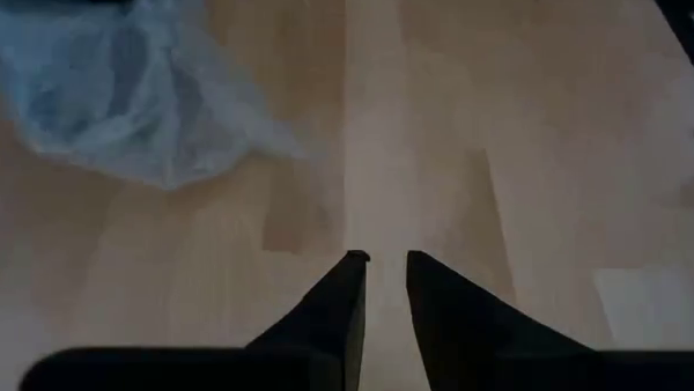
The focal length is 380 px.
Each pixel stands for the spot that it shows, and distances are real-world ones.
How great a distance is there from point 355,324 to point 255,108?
19.8 cm

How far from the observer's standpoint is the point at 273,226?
20.1 centimetres

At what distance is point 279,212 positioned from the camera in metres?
0.205

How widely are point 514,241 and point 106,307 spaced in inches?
8.23

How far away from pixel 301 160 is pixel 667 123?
235 mm

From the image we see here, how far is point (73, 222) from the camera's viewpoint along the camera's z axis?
201 mm

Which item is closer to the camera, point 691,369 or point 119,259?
point 691,369

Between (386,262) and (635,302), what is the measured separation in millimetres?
125

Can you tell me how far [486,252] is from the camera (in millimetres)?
195

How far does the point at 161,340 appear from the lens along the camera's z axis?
0.569ft

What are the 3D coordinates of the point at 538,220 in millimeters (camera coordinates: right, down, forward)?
(105, 14, 204)

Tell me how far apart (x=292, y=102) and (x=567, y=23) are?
0.712ft

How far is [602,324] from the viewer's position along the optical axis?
0.583ft

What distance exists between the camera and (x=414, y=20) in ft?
0.921

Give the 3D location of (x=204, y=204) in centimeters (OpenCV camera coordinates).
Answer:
(-7.9, 0.5, 20.7)

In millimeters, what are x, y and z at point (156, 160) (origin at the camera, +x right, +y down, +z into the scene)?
(-108, -20, 212)

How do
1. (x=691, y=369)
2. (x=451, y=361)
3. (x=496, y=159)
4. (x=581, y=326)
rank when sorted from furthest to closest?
(x=496, y=159) → (x=581, y=326) → (x=451, y=361) → (x=691, y=369)

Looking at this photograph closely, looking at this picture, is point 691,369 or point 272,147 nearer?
point 691,369

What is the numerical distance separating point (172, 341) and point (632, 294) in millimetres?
226

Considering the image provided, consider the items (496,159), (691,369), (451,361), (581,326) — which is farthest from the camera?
(496,159)

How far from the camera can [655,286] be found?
187 mm

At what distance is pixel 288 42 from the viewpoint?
10.56 inches
